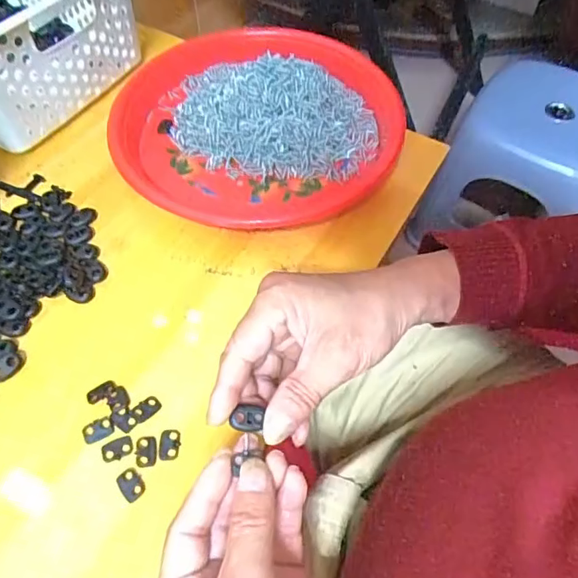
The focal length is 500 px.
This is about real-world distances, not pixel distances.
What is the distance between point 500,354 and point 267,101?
0.287m

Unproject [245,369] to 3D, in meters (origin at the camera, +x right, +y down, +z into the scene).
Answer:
(-0.024, 0.045, 0.285)

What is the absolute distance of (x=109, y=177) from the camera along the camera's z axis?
43.4cm

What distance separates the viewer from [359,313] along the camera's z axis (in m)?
0.284

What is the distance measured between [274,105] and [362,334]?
0.248 metres

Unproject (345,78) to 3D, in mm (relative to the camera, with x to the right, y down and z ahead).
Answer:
(56, -211, 494)

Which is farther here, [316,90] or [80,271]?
[316,90]

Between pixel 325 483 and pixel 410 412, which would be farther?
pixel 410 412

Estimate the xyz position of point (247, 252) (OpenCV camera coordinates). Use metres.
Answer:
(-0.032, -0.029, 0.397)

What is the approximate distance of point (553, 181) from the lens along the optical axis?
773 millimetres

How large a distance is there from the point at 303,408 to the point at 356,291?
0.072 metres

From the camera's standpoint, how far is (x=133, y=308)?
0.375 metres

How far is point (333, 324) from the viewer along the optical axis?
28.3 centimetres

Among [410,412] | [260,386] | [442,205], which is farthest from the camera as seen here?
[442,205]

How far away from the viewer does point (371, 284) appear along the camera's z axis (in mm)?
294

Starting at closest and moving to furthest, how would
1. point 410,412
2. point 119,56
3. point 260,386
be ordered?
point 260,386, point 410,412, point 119,56

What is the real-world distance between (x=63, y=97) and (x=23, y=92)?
0.039 metres

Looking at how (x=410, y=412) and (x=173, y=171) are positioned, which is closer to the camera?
(x=410, y=412)

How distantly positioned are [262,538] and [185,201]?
0.263 meters

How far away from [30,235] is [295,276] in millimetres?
237

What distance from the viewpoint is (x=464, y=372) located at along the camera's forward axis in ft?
1.302

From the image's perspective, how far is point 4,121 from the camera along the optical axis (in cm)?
41.5

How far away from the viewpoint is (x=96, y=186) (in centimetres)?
43.1
